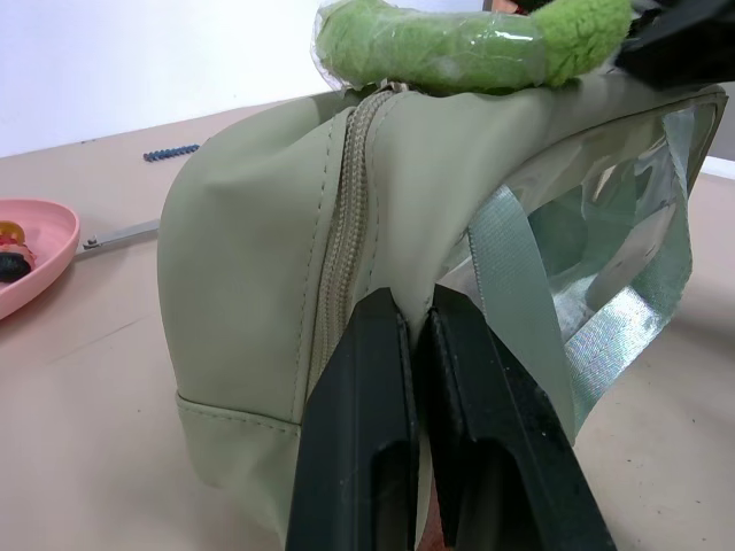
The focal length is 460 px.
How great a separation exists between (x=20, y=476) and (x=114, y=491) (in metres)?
0.041

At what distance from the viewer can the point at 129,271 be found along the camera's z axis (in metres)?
0.311

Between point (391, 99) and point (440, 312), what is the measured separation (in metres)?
0.056

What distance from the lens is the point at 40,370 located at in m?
0.231

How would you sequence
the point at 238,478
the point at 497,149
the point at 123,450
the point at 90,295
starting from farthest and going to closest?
the point at 90,295
the point at 123,450
the point at 238,478
the point at 497,149

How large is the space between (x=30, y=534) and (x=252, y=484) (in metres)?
0.096

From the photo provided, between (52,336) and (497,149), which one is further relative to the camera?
(52,336)

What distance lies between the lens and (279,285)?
112 millimetres

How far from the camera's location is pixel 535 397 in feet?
0.210

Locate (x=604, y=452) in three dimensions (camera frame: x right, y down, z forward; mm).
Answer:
(113, 84, 213)

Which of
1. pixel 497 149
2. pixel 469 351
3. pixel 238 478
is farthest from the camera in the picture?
pixel 238 478

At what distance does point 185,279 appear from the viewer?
121mm

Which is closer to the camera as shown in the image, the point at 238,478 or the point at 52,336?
the point at 238,478

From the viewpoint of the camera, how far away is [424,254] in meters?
0.088

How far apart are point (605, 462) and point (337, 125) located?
0.651 ft

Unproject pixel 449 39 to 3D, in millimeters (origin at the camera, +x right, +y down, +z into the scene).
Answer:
(19, -55, 105)

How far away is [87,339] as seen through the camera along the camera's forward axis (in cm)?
25.3

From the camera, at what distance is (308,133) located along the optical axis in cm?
11.4

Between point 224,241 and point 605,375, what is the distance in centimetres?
14.5

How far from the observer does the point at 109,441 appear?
0.644 ft

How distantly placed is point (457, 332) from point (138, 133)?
653 mm

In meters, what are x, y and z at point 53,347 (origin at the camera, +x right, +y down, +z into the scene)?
(-0.173, 0.039, 0.246)

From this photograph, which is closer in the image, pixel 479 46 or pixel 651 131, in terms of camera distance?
pixel 479 46
